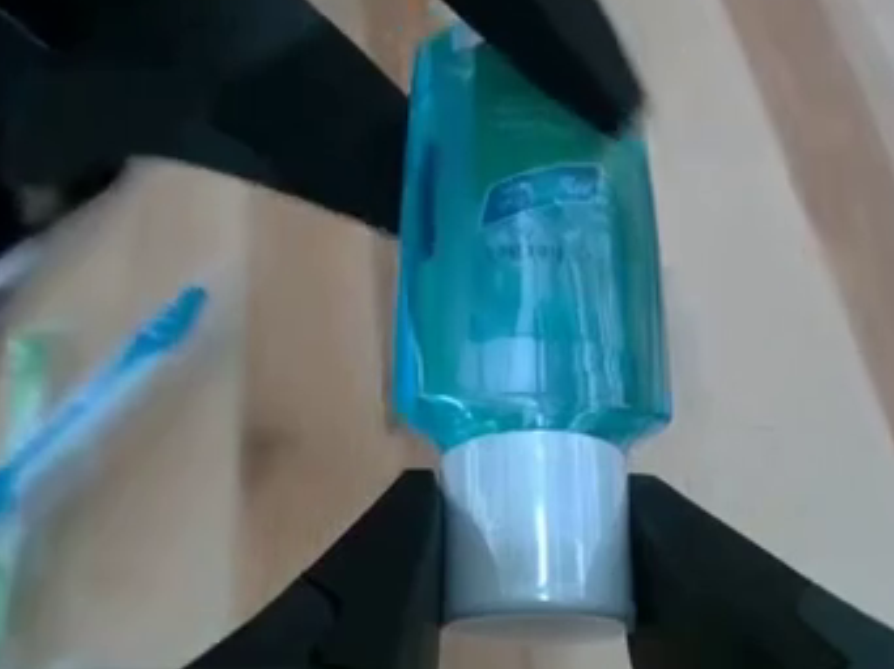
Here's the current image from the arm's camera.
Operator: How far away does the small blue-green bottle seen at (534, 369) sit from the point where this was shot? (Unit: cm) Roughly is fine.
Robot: 10 centimetres
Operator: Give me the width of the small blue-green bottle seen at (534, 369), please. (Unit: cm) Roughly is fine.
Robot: 3 centimetres
